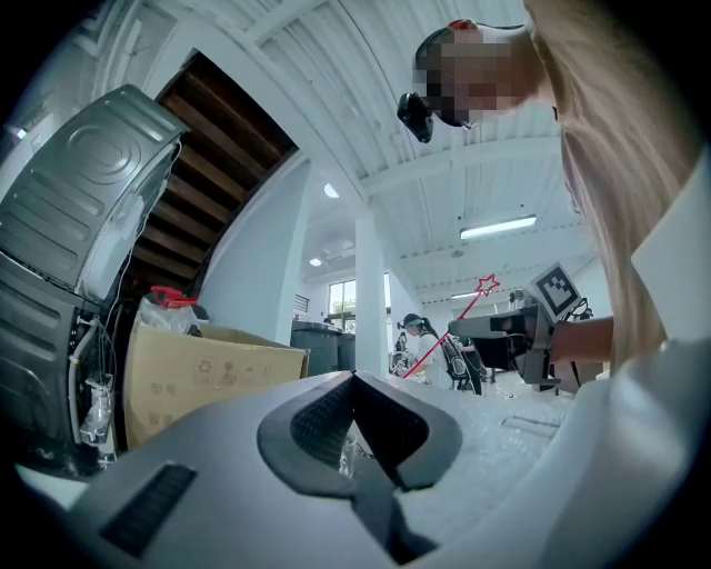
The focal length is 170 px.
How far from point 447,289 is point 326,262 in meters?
3.385

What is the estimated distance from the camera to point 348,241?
3605 mm

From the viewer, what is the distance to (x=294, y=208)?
1.111 metres

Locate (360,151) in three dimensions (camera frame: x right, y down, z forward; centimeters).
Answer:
(6.4, -137.6, 146.2)

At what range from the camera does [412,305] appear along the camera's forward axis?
4343mm

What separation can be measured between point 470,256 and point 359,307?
3.025 m

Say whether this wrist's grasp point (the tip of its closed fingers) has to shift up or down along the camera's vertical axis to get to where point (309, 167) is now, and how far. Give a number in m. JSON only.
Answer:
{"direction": "up", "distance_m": 1.126}

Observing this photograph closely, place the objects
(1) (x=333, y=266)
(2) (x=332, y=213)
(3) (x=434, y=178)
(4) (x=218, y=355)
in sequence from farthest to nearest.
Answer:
(1) (x=333, y=266) → (2) (x=332, y=213) → (3) (x=434, y=178) → (4) (x=218, y=355)

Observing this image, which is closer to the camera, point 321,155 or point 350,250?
point 321,155

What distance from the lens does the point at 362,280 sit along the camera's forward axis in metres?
1.673

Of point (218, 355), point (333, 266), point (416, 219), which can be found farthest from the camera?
point (333, 266)

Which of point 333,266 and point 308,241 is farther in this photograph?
point 333,266

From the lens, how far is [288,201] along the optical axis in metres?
1.223

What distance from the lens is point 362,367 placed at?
54.73 inches

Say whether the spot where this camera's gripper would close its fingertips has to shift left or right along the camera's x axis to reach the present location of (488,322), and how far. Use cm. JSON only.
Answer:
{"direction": "right", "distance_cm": 17.3}

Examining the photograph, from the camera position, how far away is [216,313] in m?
1.238

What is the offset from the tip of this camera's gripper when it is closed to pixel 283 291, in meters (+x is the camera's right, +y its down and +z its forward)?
(-0.384, -0.016, 0.745)

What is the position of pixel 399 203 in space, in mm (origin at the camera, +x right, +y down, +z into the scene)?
(616, -1108, 2121)

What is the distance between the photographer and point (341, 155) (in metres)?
1.356

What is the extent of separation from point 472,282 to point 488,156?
3681mm

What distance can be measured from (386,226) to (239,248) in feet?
6.496

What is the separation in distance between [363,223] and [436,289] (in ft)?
11.203

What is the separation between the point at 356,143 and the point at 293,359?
74.22 inches

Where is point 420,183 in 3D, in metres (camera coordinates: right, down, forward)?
(0.808, -1.235, 1.790)

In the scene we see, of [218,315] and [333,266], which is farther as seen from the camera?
[333,266]

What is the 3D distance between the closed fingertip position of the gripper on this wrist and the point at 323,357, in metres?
1.215

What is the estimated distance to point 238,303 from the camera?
1.060m
